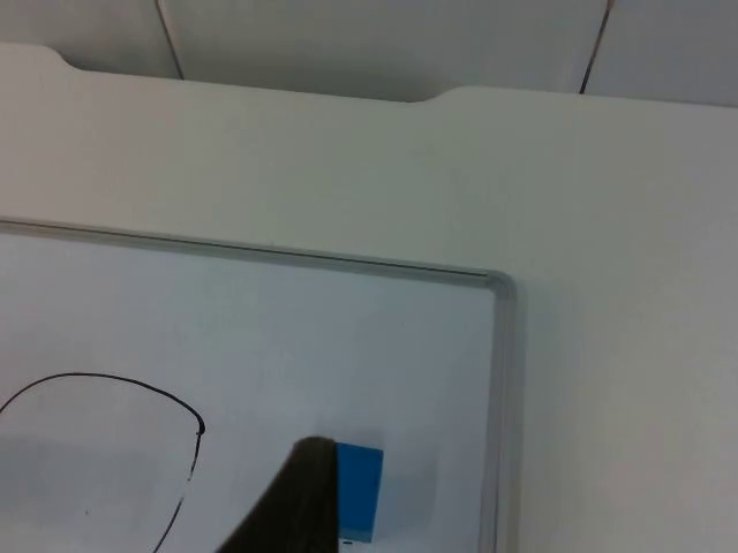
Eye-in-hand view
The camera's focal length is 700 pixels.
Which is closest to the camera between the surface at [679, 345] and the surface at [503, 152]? surface at [679, 345]
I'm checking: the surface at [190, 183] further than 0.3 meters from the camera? Yes
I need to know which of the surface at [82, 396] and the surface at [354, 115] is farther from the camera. surface at [354, 115]
